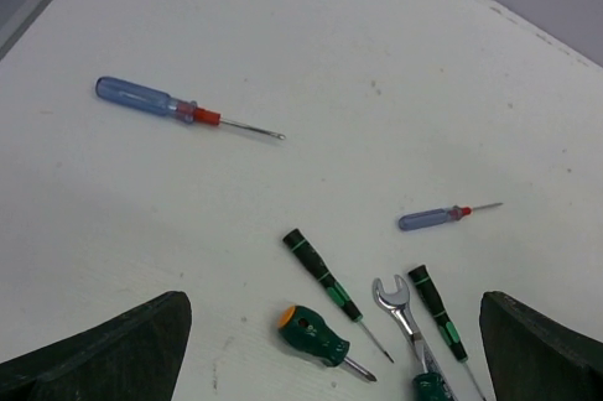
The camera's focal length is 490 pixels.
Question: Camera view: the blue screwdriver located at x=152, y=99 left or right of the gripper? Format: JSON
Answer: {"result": "left"}

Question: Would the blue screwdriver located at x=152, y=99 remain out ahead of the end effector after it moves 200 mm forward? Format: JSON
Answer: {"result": true}

